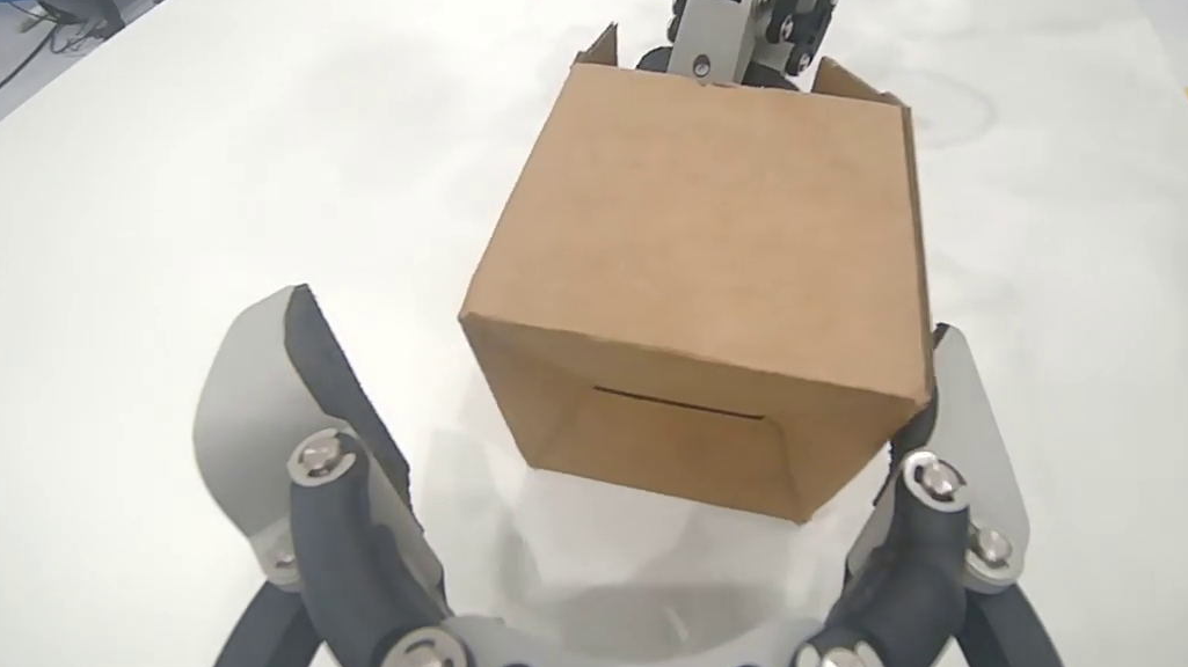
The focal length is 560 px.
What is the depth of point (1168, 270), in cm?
20.4
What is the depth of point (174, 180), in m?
0.237
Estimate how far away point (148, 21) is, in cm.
31.9
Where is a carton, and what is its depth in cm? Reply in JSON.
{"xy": [707, 284], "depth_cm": 10.0}
